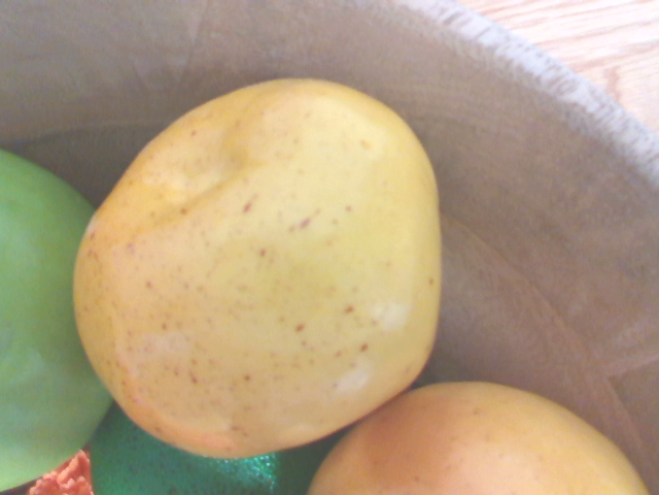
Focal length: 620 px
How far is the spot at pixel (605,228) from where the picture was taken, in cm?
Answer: 13.2 cm
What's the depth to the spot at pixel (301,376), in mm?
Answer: 102 mm
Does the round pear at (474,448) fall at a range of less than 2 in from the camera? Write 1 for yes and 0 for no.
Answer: 0
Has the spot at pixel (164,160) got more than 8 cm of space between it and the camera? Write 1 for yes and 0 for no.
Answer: 1
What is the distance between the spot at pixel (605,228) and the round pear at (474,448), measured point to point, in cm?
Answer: 5.3 cm
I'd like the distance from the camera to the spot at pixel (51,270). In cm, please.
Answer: 12.8 cm
